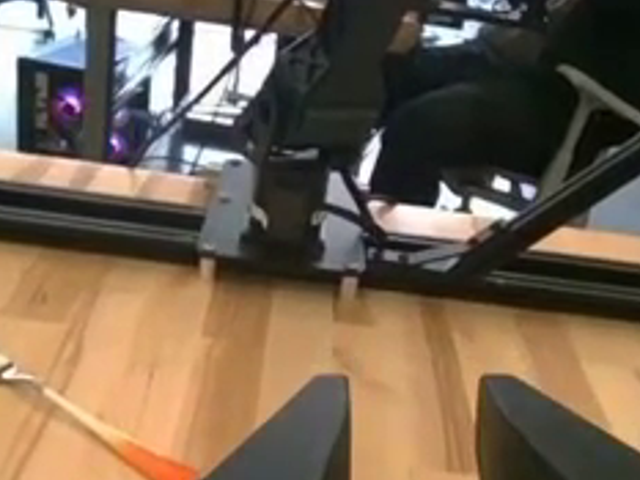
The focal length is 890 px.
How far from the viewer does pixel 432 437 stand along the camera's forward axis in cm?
52.8

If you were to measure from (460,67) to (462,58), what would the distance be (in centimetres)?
3.0

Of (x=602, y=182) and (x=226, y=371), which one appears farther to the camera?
(x=602, y=182)

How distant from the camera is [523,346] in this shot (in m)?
0.645

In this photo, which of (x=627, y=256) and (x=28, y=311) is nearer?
(x=28, y=311)

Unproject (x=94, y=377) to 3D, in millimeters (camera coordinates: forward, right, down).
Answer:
(540, -136, 84)

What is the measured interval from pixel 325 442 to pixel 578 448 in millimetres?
24

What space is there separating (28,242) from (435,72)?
4.806ft

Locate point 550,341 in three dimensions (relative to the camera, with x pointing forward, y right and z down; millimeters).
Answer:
(660, 173, 76)

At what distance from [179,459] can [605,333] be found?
0.366 metres

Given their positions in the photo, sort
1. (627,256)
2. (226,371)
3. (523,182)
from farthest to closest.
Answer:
1. (523,182)
2. (627,256)
3. (226,371)

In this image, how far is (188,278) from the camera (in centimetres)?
67.7

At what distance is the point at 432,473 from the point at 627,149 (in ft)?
0.983

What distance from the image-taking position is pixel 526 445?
0.279 feet

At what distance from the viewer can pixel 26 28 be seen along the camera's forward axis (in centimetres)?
456.5

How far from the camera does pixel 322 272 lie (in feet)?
2.242

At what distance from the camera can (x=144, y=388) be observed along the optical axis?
0.535m

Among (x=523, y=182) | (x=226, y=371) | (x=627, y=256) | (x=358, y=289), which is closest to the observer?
(x=226, y=371)

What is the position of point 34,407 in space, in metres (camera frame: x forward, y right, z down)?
(0.504, -0.161, 0.095)

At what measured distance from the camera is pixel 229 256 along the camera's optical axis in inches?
26.62

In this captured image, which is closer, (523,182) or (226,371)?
(226,371)

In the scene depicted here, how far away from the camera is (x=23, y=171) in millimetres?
806

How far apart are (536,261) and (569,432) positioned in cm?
67.4
